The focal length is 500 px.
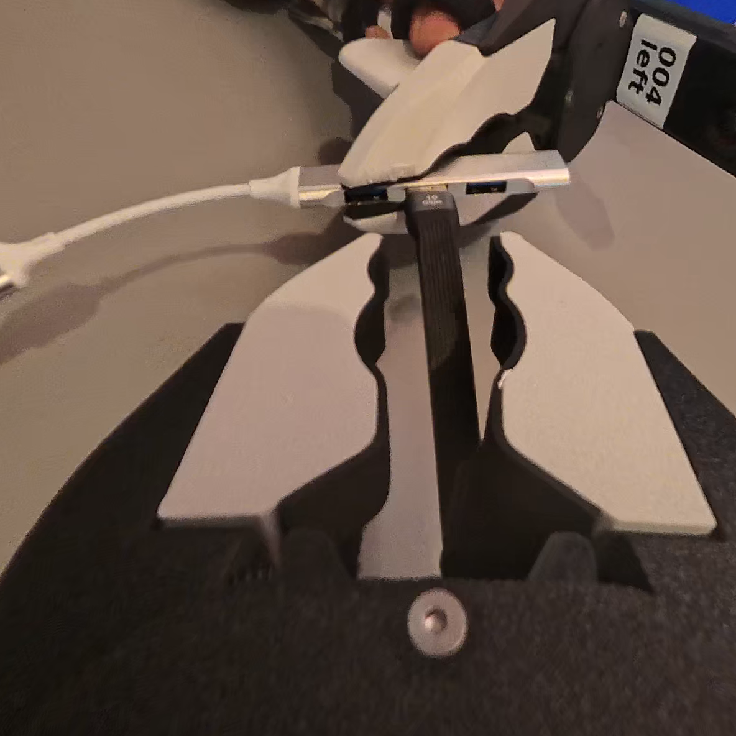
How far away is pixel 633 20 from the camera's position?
176 millimetres

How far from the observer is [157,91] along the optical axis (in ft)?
0.778

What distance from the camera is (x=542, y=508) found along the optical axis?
7.0 cm

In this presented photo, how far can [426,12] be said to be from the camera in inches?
5.89

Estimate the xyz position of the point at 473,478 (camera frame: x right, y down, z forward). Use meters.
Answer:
(0.026, 0.024, 0.119)

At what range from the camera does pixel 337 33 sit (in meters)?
0.269

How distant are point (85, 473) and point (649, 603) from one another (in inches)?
2.78

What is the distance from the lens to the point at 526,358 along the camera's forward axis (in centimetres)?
8.4

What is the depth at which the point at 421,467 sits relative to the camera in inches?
8.45

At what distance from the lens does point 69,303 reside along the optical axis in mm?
203

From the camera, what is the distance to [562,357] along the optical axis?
0.084 meters

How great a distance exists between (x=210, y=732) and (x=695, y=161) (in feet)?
1.392

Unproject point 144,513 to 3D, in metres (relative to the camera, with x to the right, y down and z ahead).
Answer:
(-0.026, 0.017, 0.071)

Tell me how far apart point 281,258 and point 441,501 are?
14.3 centimetres

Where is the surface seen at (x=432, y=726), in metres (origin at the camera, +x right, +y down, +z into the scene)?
(0.006, 0.030, 0.049)
